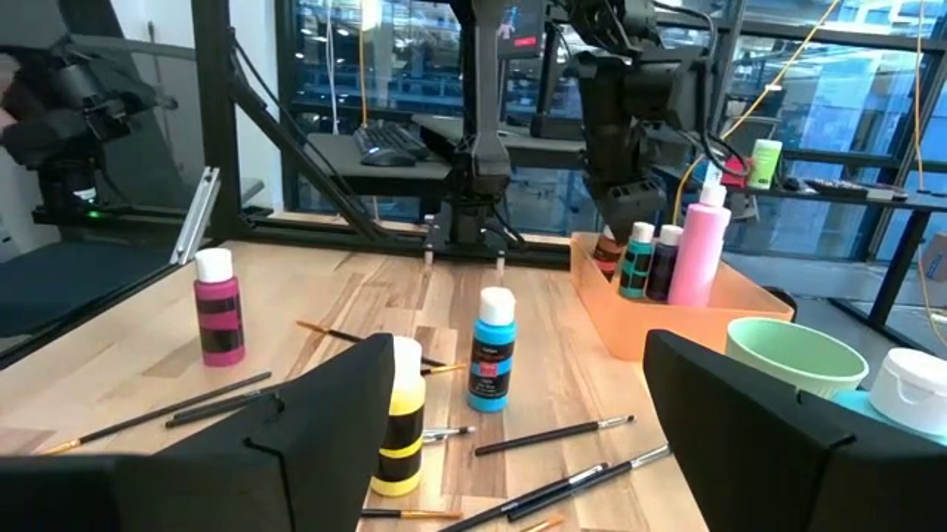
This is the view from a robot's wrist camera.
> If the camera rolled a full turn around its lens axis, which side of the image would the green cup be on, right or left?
right
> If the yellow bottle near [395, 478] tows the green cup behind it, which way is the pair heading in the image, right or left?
left
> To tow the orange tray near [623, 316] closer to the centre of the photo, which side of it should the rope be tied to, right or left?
left
